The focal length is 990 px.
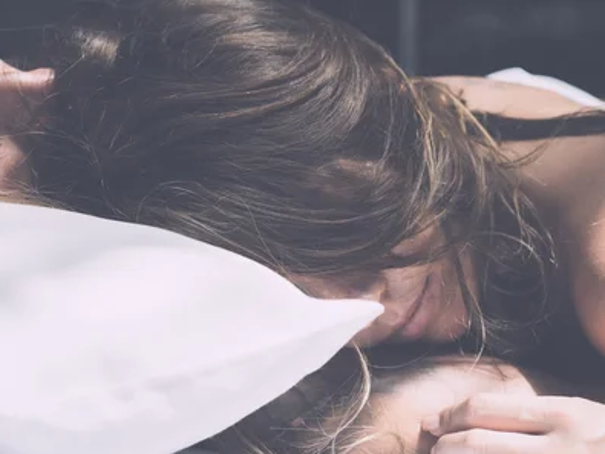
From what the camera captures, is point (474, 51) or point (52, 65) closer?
point (52, 65)

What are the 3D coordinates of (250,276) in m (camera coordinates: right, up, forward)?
(-0.03, -0.03, 0.64)

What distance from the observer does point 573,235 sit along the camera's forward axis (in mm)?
932

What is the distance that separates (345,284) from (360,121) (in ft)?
0.49

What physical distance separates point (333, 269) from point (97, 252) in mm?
276

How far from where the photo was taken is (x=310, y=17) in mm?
1013

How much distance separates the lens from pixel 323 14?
3.54 ft

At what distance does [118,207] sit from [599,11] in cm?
252

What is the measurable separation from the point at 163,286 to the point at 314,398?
29 centimetres

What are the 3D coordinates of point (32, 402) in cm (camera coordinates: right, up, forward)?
(-15, -10, 54)

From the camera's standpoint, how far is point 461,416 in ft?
2.46

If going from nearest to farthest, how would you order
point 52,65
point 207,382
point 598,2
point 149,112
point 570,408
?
point 207,382 → point 570,408 → point 149,112 → point 52,65 → point 598,2

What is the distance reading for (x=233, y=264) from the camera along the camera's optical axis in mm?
654

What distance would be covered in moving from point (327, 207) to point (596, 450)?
29 cm

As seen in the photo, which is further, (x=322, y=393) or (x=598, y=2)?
(x=598, y=2)

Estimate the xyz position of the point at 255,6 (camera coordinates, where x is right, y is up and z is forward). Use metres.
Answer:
(-0.05, 0.22, 0.98)

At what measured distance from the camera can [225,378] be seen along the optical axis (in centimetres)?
59

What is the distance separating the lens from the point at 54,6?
284 cm

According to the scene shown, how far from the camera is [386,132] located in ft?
3.00

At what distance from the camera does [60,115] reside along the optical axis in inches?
37.6

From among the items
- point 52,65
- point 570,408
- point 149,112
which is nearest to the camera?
point 570,408

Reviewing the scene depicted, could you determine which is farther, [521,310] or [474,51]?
[474,51]

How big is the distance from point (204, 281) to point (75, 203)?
313 millimetres
